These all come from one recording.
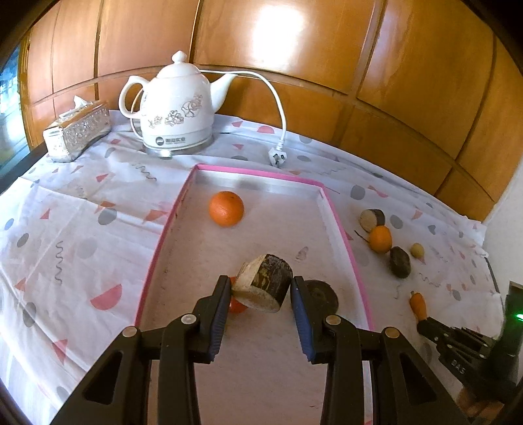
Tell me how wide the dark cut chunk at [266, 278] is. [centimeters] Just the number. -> 3.0
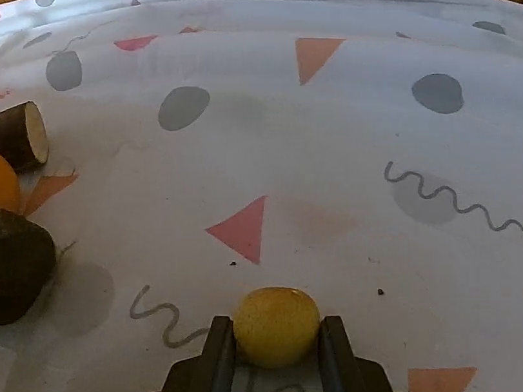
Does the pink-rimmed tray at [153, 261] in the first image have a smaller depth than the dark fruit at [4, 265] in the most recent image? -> No
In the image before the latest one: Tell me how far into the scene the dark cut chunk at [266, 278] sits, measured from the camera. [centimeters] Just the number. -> 10.5
